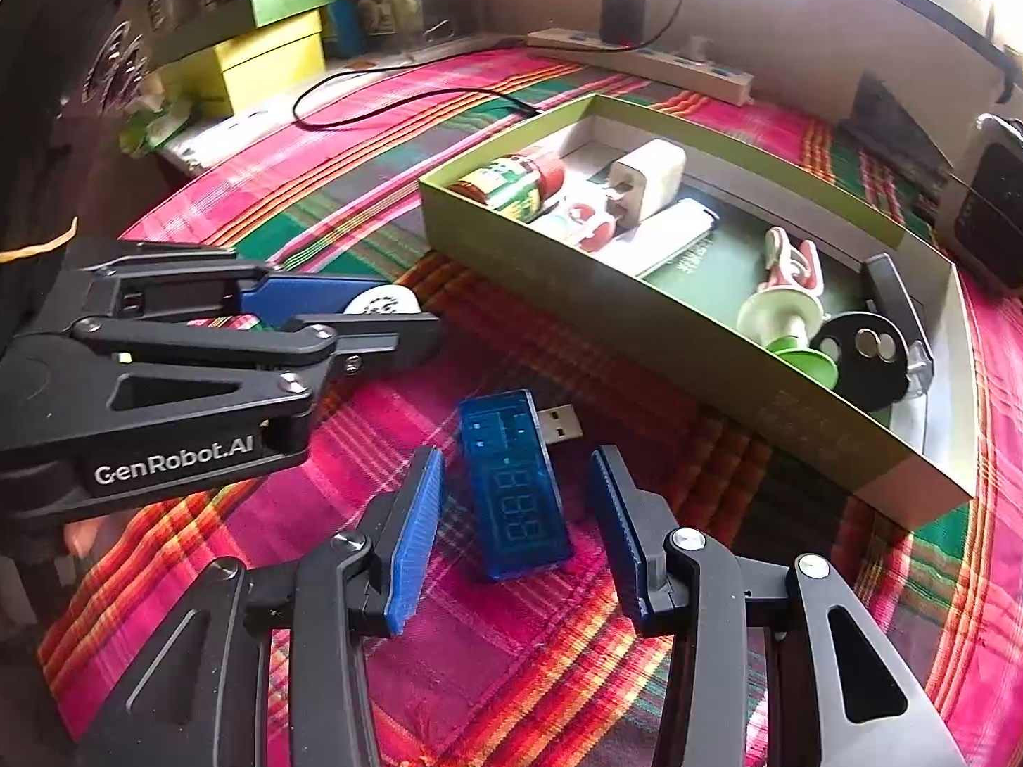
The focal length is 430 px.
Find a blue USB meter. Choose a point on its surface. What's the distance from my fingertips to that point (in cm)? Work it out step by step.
Where the fingertips would meet: at (516, 468), depth ≈ 12.9 cm
Blue USB meter: at (513, 483), depth ≈ 11.1 cm
Ahead = object depth - fingertip depth = 11.1 - 12.9 = -1.8 cm
Right of the fingertips ≈ -0.1 cm
Down from the fingertips ≈ -0.1 cm
Straight-line distance = sqrt(ahead^2 + right^2 + down^2) = sqrt((-1.8)^2 + (-0.1)^2 + (-0.1)^2) = 1.8 cm
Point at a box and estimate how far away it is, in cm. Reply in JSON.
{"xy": [664, 328], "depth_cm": 12.8}
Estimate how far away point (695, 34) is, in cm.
38.8
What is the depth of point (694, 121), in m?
0.29
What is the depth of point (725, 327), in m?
0.11
